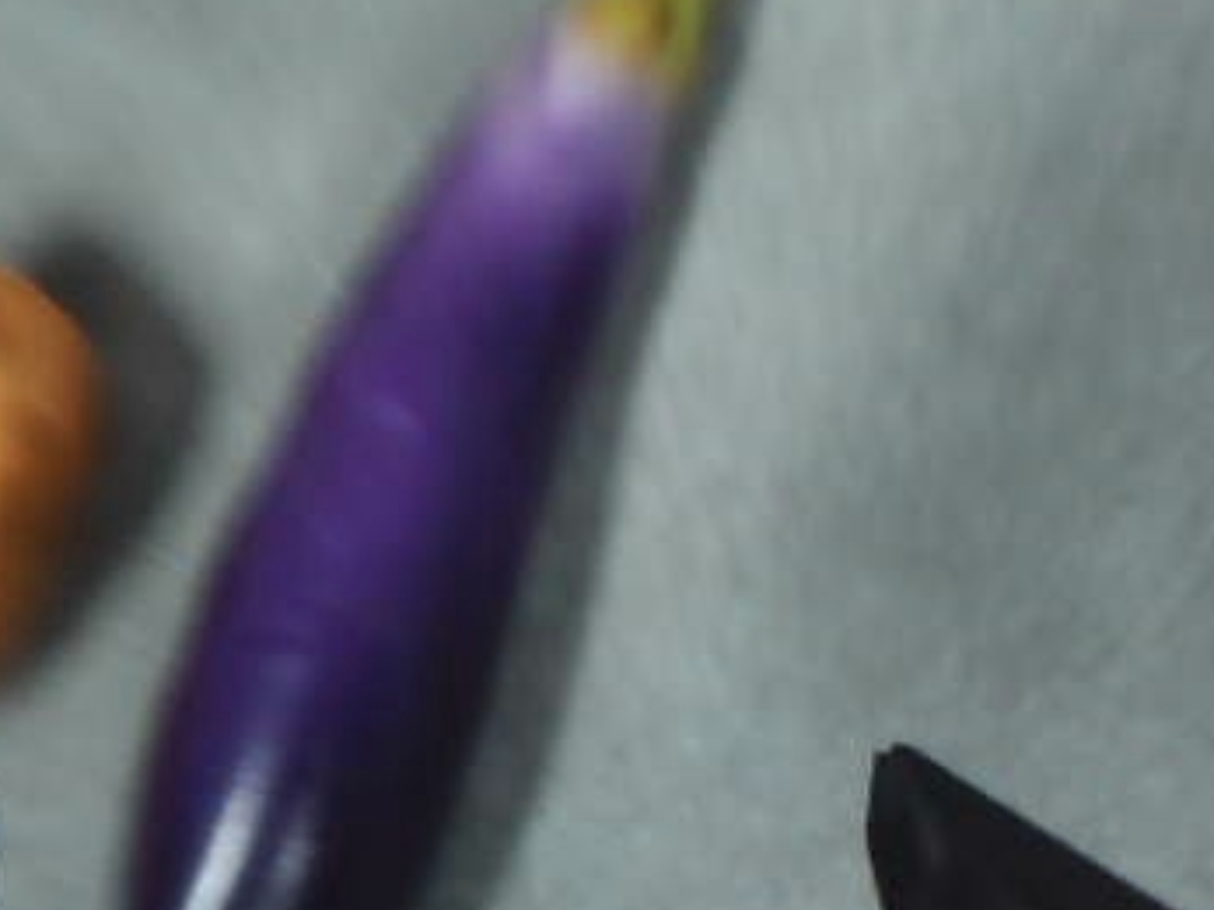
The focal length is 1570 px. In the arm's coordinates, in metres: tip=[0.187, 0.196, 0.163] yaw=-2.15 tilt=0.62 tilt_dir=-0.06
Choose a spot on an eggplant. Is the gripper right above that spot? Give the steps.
Eggplant: pixel (383, 537)
Spot straight below the gripper: (711, 740)
Error right in the picture: about -0.040 m
Error up in the picture: about 0.030 m
Picture right, in the arm's axes = (cos(yaw), sin(yaw)) = (cos(-2.15), sin(-2.15)) = (-0.547, -0.837)
Picture up, in the arm's axes = (-sin(yaw), cos(yaw)) = (0.837, -0.547)
Move = error right * picture right + error up * picture up = -0.040 * (-0.547, -0.837) + 0.030 * (0.837, -0.547) = (0.047, 0.017) m
Target = tip + move = (0.187, 0.196) + (0.047, 0.017) = (0.234, 0.213) m
Distance to move = sqrt(0.047^2 + 0.017^2) = 0.050 m
Lined up (within 0.02 m)? 0.050 >= 0.02, so no
